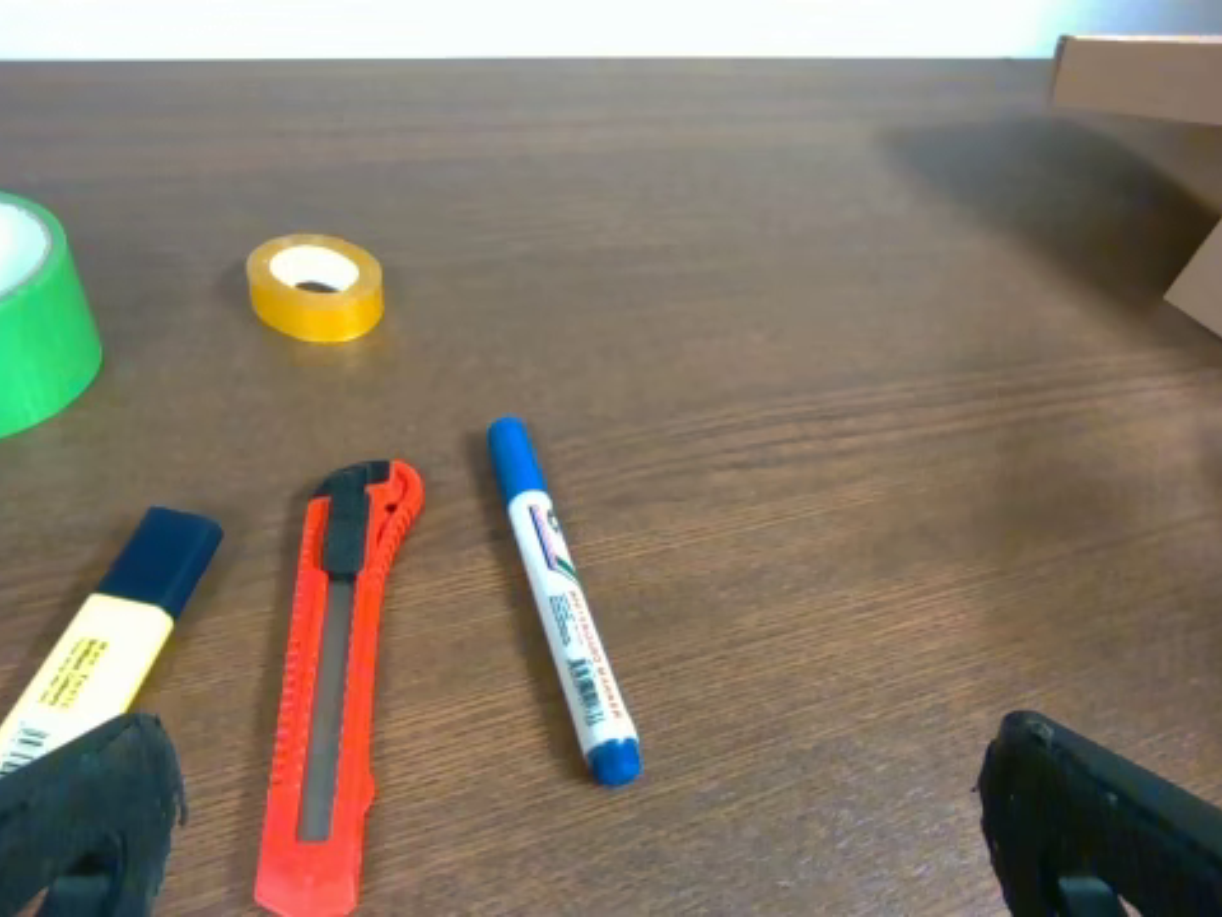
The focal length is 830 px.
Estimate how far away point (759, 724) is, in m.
0.25
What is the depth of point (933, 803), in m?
0.24
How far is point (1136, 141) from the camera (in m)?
0.67
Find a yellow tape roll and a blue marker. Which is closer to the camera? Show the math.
Yellow tape roll: pixel (314, 276), depth: about 36.2 cm
Blue marker: pixel (607, 737), depth: about 22.7 cm
Depths: 22.7 < 36.2
Closer to the camera: blue marker
